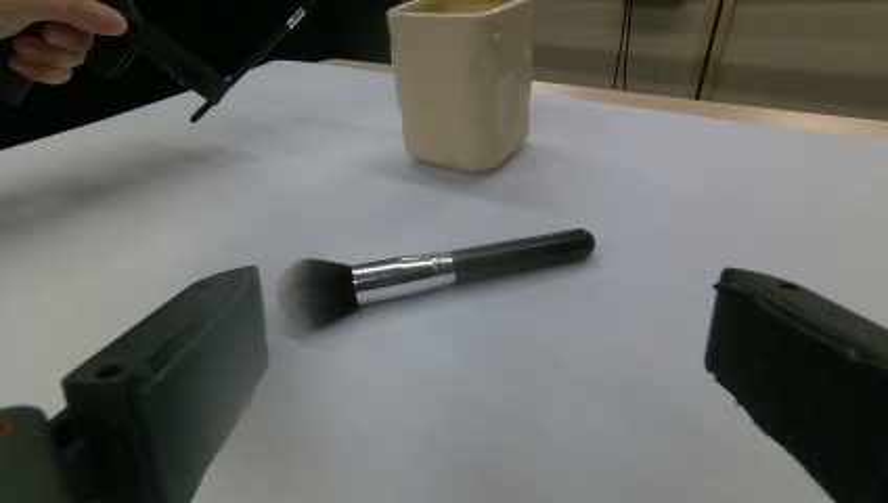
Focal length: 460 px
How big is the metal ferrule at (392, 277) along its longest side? about 2.0 inches
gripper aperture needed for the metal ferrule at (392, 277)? about 0.7 inches
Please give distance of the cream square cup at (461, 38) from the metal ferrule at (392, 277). about 6.0 inches
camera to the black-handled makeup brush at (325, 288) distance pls about 8.6 inches
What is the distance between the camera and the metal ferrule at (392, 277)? about 8.9 inches
